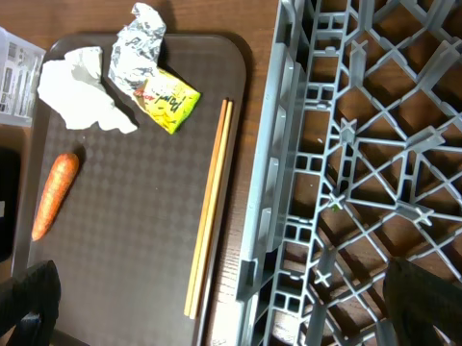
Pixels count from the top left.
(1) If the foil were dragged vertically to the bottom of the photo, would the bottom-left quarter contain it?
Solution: yes
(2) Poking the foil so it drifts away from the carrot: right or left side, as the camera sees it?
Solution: left
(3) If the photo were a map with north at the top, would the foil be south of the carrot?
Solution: no
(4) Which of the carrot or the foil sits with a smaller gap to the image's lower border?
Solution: the carrot
